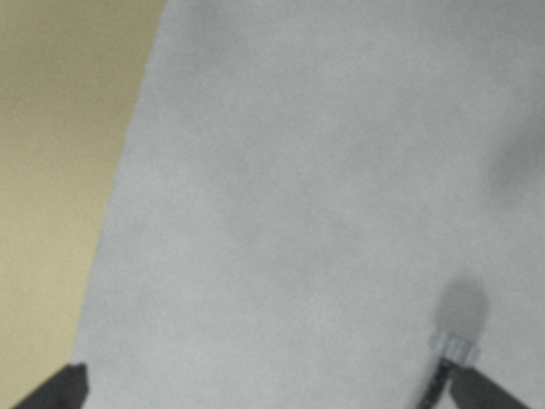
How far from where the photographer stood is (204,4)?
0.863 feet

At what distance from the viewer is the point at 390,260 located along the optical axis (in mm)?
226

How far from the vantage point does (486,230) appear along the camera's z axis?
21.8 centimetres

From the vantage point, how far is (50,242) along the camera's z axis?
1088 millimetres

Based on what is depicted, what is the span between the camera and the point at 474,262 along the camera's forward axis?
21.8 centimetres

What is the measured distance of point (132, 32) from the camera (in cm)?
110.2

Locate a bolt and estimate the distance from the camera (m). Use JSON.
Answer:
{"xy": [428, 402], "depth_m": 0.203}

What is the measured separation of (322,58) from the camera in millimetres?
245
